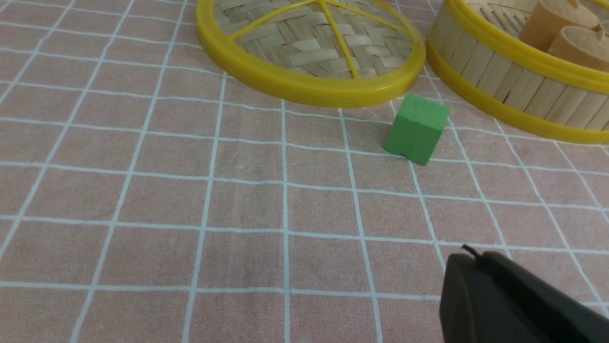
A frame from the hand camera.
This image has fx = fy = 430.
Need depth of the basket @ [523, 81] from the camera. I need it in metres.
~0.361 metres
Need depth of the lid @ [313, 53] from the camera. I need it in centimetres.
~36.5 centimetres
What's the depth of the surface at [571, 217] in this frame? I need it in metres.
~0.313 metres
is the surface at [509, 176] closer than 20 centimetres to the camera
Nope
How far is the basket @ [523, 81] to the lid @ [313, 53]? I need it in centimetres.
~17.7 centimetres
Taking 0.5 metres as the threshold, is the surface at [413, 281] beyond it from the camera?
Nope
